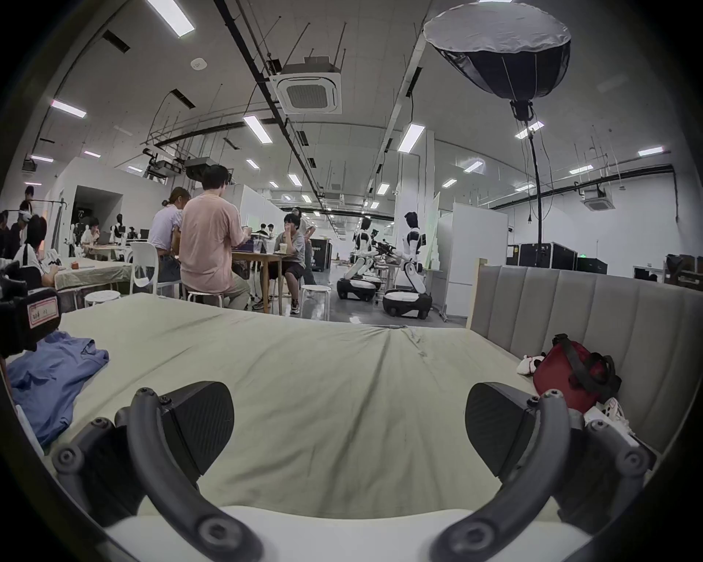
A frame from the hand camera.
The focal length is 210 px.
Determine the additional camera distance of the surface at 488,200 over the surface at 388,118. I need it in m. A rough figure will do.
2.4
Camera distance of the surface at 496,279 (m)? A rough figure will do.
0.8
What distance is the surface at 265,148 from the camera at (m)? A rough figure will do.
6.2
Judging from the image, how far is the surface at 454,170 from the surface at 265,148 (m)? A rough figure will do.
6.9
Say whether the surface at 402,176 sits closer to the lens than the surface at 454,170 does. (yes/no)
Yes.
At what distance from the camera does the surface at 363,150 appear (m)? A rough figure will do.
6.4
